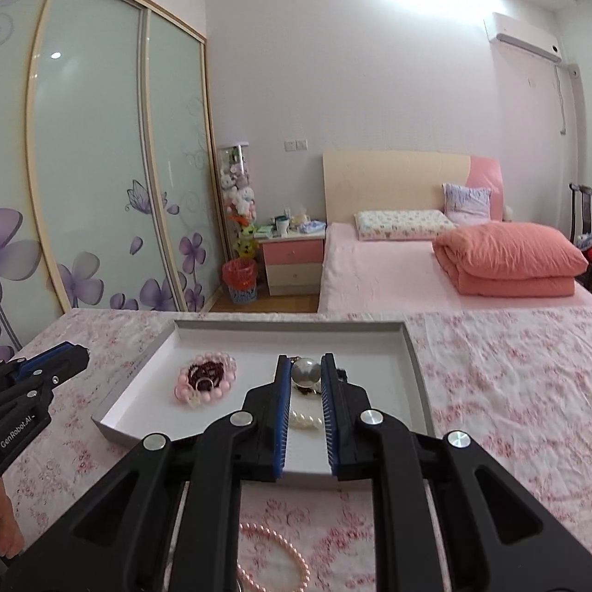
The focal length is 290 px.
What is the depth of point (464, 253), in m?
1.005
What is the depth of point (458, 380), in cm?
27.9
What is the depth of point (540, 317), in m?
0.357
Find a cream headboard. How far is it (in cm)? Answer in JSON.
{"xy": [361, 180], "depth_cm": 199.6}
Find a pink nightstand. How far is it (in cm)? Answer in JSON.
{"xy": [292, 257], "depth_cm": 201.7}
